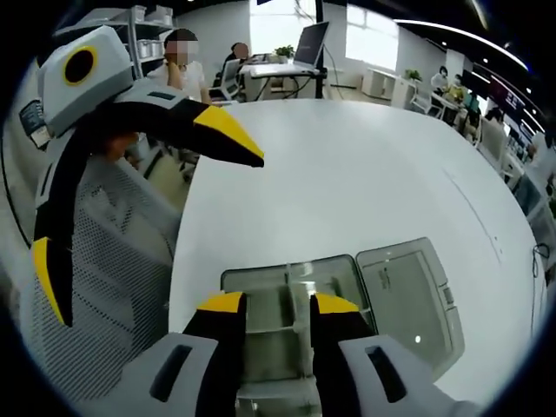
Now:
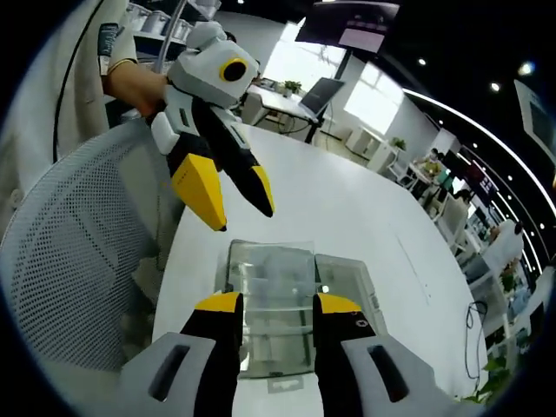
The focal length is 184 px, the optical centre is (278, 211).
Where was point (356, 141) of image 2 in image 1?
[371, 84]
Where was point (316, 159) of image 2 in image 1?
[333, 112]
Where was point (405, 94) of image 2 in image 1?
[398, 24]
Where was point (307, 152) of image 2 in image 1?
[320, 108]
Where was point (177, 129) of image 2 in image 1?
moved
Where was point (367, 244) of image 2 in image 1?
[423, 203]
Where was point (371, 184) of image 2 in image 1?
[404, 123]
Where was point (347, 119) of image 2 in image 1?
[352, 65]
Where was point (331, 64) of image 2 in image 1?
[313, 18]
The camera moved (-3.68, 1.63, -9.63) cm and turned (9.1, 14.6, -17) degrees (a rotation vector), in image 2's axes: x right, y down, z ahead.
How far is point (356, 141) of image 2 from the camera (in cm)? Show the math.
Match in image 1: (371, 84)
Lens distortion: too large to triangulate
Depth by eye ~ 399.8 cm
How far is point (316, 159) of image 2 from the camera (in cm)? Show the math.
Match in image 1: (333, 112)
Lens distortion: too large to triangulate
Depth by eye ~ 66.4 cm
